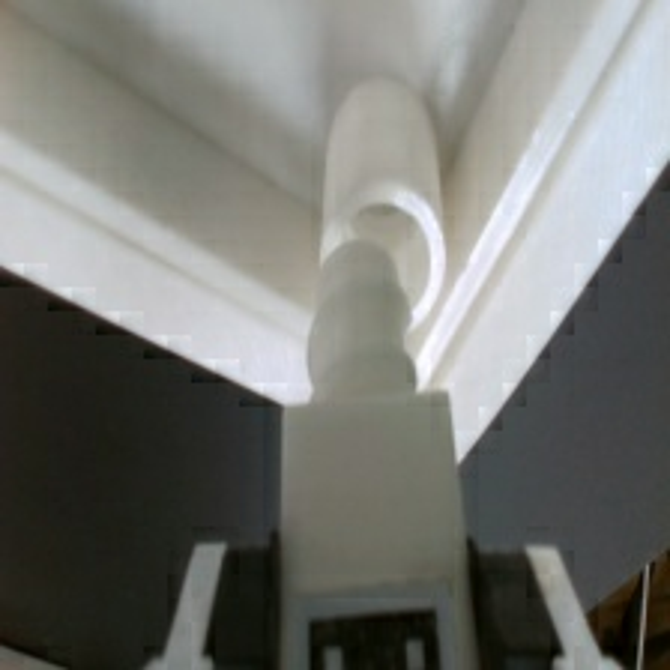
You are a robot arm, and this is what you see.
Q1. Is it the case that the narrow round peg at (363, 309) lies farther from the camera than the surface at (501, 201)? True or false?
A1. false

Q2. How much distance separates the camera from the surface at (309, 252)? Round it.
A2. The surface at (309, 252) sits about 0.14 meters away.

Q3. Say the depth of the surface at (375, 357). Round it.
A3. About 0.09 meters from the camera.

Q4. Judging from the image, how far is the round socket at (393, 189) from the narrow round peg at (363, 309)? Round it.
A4. Straight line: 0.03 meters.

Q5. For this image, determine the depth of the round socket at (393, 189). Round it.
A5. Its depth is about 0.11 meters.

Q6. Is the surface at (327, 572) more remote from the camera than the surface at (456, 207)? True or false?
A6. false

Q7. Estimate the camera's range to the surface at (19, 180). Round it.
A7. I'd say 0.12 meters.

